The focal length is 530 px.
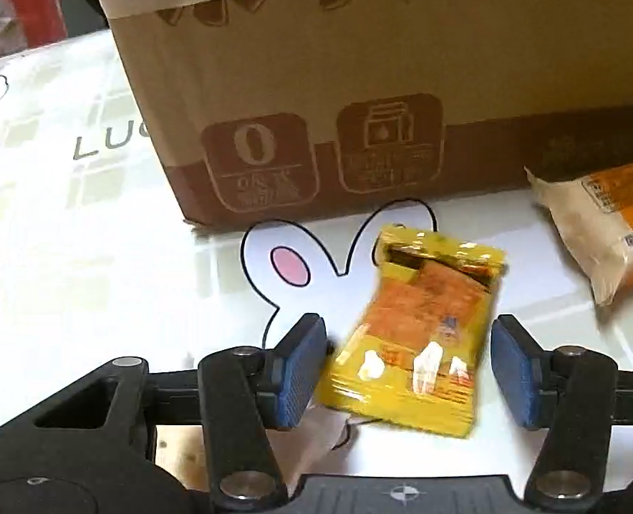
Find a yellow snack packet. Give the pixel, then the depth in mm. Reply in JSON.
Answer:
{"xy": [417, 333], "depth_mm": 166}

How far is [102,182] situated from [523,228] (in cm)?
19.1

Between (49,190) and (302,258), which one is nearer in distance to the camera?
(302,258)

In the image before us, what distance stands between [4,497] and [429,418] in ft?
0.403

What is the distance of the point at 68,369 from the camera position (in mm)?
186

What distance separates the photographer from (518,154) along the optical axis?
0.641 feet

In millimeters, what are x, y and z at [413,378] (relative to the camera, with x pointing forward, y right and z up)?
(159, 28, -37)

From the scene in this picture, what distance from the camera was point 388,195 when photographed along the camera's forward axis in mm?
209

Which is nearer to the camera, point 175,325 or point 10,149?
point 175,325

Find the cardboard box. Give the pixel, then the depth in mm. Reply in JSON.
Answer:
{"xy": [453, 3], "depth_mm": 143}

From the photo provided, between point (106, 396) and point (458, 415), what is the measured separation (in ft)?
0.332

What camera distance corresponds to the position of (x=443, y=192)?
8.27 inches

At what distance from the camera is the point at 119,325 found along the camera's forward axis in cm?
19.6

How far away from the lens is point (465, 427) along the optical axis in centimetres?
15.2

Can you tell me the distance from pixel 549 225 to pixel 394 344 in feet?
0.271

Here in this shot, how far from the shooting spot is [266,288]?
19.8cm

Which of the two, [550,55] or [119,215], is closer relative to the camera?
[550,55]

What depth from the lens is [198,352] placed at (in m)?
0.185

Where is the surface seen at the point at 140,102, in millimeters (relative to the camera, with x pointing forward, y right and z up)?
(167, -59, 49)
